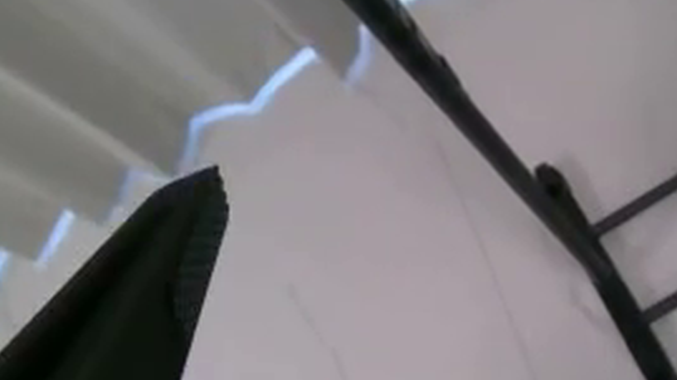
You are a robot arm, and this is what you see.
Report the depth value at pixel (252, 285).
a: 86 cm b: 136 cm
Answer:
b
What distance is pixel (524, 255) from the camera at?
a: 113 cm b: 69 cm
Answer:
a
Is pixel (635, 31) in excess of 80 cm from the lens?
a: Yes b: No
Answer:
a
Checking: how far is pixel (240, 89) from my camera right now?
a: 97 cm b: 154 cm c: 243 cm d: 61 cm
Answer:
b
